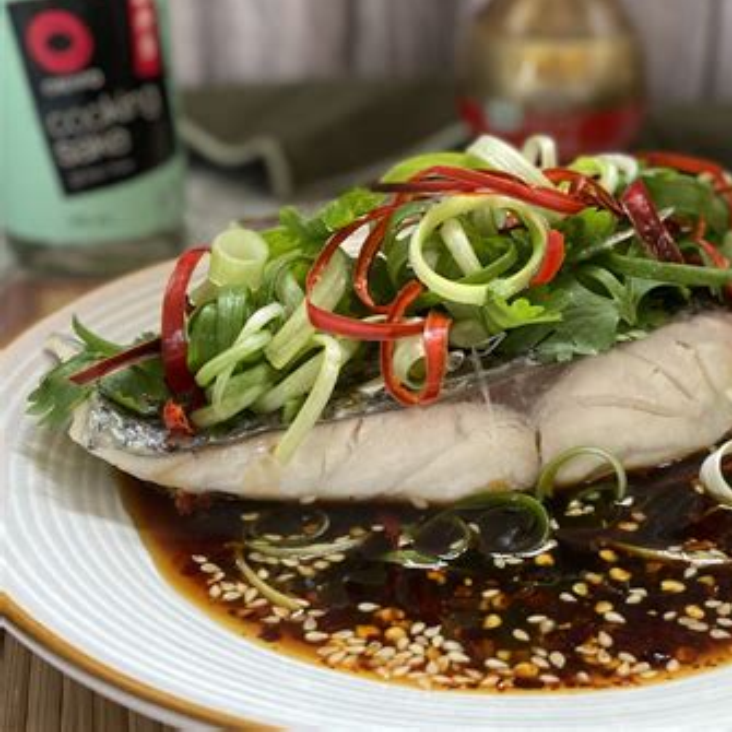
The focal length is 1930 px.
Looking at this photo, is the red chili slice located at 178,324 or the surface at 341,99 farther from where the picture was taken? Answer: The surface at 341,99 is further away.
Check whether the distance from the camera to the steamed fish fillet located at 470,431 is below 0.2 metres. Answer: No
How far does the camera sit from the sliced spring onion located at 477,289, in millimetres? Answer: Approximately 399 millimetres.
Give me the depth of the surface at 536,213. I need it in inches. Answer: It's 16.3 inches away.
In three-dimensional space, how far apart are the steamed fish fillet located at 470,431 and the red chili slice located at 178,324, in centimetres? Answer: I'd say 6.5 centimetres.
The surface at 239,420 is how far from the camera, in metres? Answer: Around 0.399 metres.
